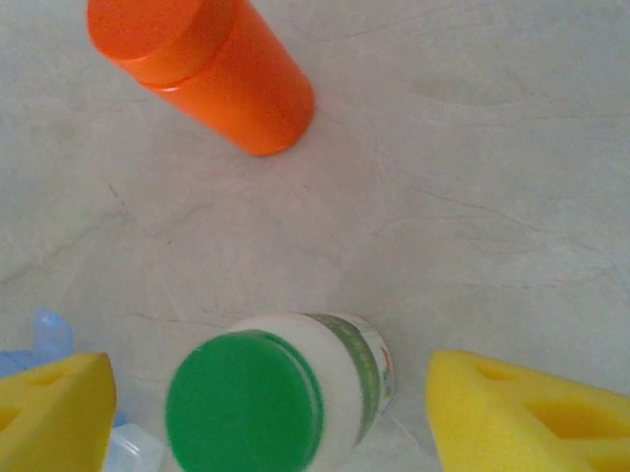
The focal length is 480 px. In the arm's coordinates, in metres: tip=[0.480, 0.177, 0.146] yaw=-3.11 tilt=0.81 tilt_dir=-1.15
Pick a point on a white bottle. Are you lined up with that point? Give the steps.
White bottle: at (270, 405)
Where the gripper would land if lowered vertically: (312, 366)
Offset right in the image ≈ -0.008 m
Offset up in the image ≈ -0.009 m
Image right, in the arm's axes = (cos(yaw), sin(yaw)) = (cos(-3.11), sin(-3.11)) = (-1.000, -0.032)
Image up, in the arm's axes = (-sin(yaw), cos(yaw)) = (0.032, -1.000)
Move = offset right · image right + offset up · image up = -0.008 · (-1.000, -0.032) + (-0.009) · (0.032, -1.000) = (0.008, 0.009) m
Target = tip + move = (0.480, 0.177) + (0.008, 0.009) = (0.488, 0.186) m
Distance to move = √(0.008² + 0.009²) = 0.012 m
Lined up (within 0.02 m)? 0.012 < 0.02, so yes
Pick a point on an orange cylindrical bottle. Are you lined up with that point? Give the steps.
Orange cylindrical bottle: at (170, 17)
Where the gripper would land if lowered vertically: (312, 366)
Offset right in the image ≈ -0.040 m
Offset up in the image ≈ 0.104 m
Image right, in the arm's axes = (cos(yaw), sin(yaw)) = (cos(-3.11), sin(-3.11)) = (-1.000, -0.032)
Image up, in the arm's axes = (-sin(yaw), cos(yaw)) = (0.032, -1.000)
Move = offset right · image right + offset up · image up = -0.040 · (-1.000, -0.032) + 0.104 · (0.032, -1.000) = (0.043, -0.103) m
Target = tip + move = (0.480, 0.177) + (0.043, -0.103) = (0.523, 0.074) m
Distance to move = √(0.043² + (-0.103)²) = 0.112 m
Lined up (within 0.02 m)? 0.112 ≥ 0.02, so no
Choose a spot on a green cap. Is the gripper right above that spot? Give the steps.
Green cap: at (244, 402)
Where the gripper would land if lowered vertically: (312, 366)
Offset right in the image ≈ -0.015 m
Offset up in the image ≈ -0.009 m
Image right, in the arm's axes = (cos(yaw), sin(yaw)) = (cos(-3.11), sin(-3.11)) = (-1.000, -0.032)
Image up, in the arm's axes = (-sin(yaw), cos(yaw)) = (0.032, -1.000)
Move = offset right · image right + offset up · image up = -0.015 · (-1.000, -0.032) + (-0.009) · (0.032, -1.000) = (0.015, 0.009) m
Target = tip + move = (0.480, 0.177) + (0.015, 0.009) = (0.495, 0.186) m
Distance to move = √(0.015² + 0.009²) = 0.017 m
Lined up (within 0.02 m)? 0.017 < 0.02, so yes
